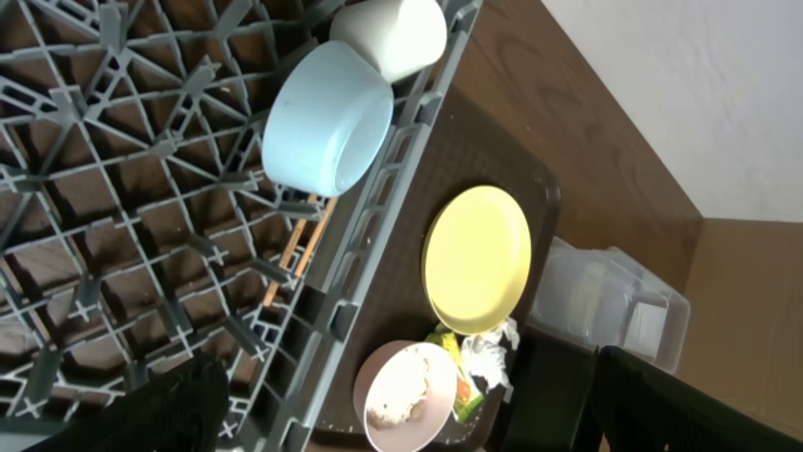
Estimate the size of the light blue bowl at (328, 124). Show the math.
True span ≈ 10.1 cm
Opposite edges: (295, 187), (360, 58)
Span in the image = √((360 - 295)² + (187 - 58)²) = 144 px
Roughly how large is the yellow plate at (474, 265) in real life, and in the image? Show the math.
True span ≈ 18.0 cm
Opposite edges: (476, 187), (476, 333)
Span in the image = 333 - 187 = 146 px
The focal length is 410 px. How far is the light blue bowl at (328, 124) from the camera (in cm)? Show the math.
Depth = focal length × true span / span in the image = 410 × 10.1 / 144 = 28.8 cm
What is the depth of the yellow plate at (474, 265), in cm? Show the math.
Depth = focal length × true span / span in the image = 410 × 18.0 / 146 = 50.5 cm
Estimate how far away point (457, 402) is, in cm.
51.2
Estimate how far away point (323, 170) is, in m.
0.28
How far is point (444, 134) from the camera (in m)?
0.47
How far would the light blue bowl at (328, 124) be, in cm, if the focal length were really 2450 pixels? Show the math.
Depth = focal length × true span / span in the image = 2450 × 10.1 / 144 = 171.8 cm
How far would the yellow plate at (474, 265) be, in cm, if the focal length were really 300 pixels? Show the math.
Depth = focal length × true span / span in the image = 300 × 18.0 / 146 = 37.0 cm
